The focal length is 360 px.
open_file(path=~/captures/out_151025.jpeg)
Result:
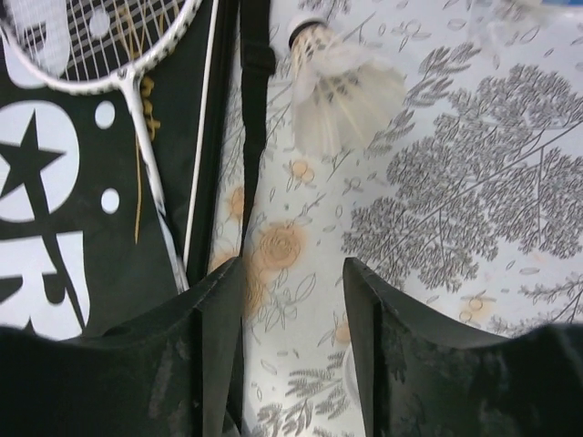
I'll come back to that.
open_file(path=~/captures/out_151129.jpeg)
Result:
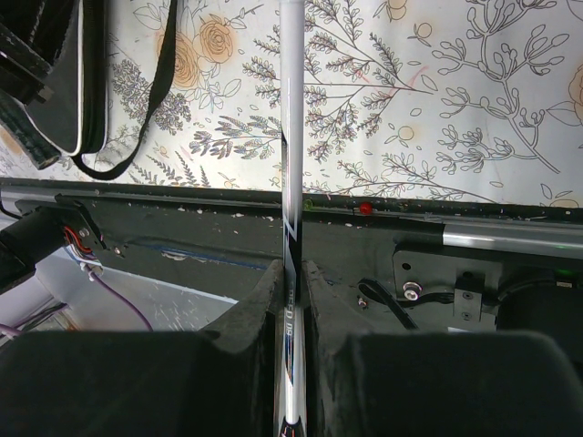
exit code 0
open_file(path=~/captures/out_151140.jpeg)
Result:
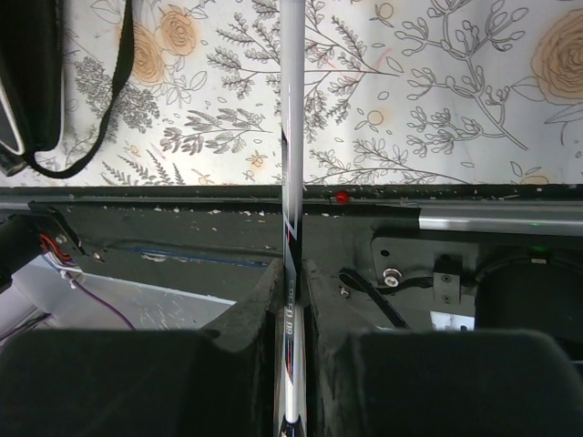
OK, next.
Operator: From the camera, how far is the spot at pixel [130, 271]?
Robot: 46.0cm
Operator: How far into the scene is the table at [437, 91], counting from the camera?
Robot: 18.5cm
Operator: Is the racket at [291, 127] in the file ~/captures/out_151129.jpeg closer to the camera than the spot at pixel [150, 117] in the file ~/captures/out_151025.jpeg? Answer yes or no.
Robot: Yes
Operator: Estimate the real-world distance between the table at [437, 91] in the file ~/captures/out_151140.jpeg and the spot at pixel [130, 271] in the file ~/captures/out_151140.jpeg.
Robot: 41.9cm
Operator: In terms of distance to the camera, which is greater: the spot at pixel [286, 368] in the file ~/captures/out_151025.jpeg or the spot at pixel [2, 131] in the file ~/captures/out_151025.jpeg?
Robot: The spot at pixel [2, 131] in the file ~/captures/out_151025.jpeg
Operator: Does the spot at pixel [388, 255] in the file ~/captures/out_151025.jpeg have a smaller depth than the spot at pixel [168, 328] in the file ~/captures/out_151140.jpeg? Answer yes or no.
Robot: Yes
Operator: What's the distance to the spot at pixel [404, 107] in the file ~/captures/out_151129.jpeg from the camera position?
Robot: 20.2cm
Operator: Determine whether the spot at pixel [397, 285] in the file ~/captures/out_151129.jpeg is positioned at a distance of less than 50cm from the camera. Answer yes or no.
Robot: Yes
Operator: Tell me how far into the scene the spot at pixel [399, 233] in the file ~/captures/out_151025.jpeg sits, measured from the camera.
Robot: 21.0cm
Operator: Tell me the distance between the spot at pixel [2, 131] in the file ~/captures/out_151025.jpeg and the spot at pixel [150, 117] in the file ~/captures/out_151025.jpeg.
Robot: 14.1cm
